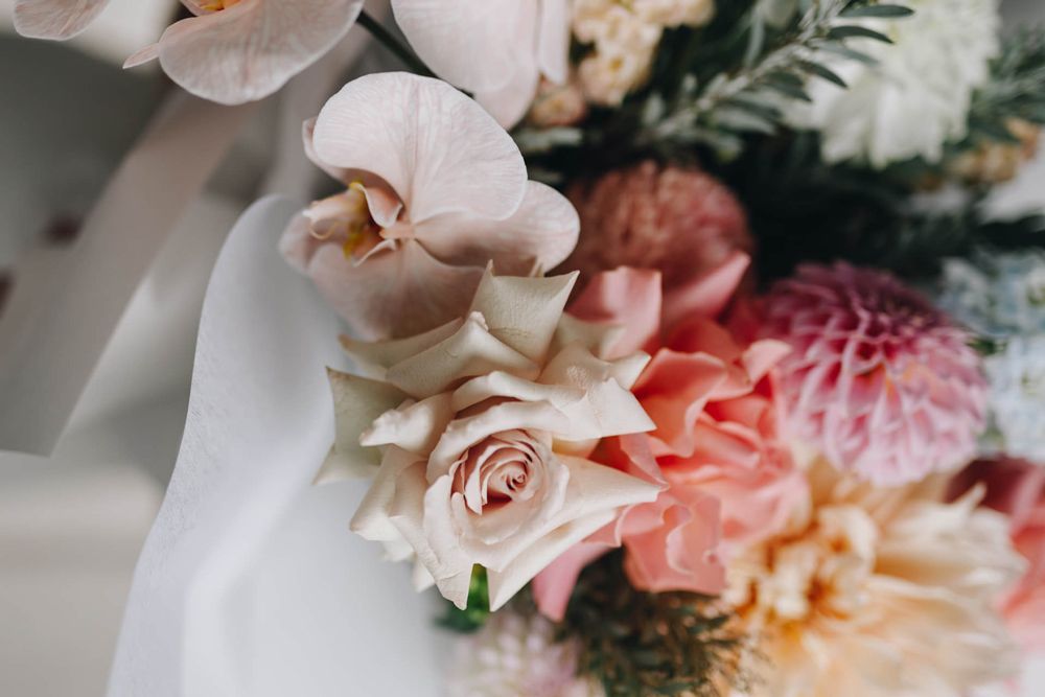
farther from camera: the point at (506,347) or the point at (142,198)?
the point at (142,198)
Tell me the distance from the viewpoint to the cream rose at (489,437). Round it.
29 cm
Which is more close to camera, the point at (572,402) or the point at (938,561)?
the point at (572,402)
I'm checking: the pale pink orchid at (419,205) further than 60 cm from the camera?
no
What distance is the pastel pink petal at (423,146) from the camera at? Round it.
31 cm
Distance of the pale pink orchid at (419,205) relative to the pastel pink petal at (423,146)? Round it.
2 cm
